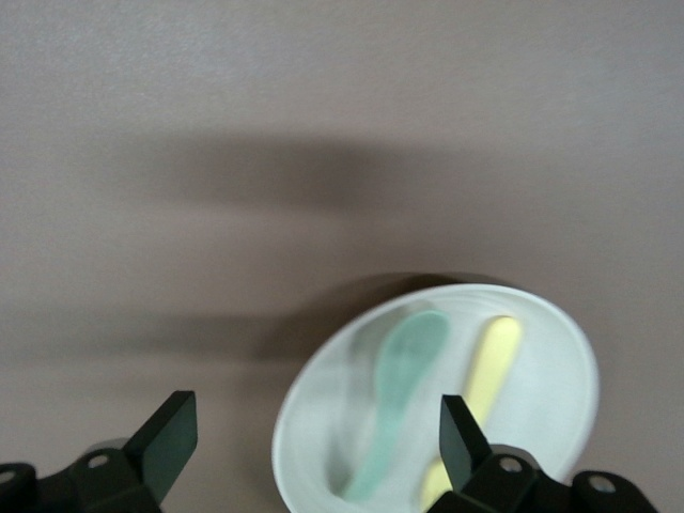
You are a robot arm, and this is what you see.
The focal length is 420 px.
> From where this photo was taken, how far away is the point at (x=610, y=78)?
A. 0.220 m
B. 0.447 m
A
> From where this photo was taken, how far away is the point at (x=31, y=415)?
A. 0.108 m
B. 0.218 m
B
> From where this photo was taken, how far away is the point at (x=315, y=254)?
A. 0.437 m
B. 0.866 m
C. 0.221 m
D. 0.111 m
C
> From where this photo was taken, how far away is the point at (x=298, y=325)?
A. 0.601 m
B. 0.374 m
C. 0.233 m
C
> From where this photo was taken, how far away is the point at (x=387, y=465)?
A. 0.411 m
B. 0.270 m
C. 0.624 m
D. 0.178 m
B
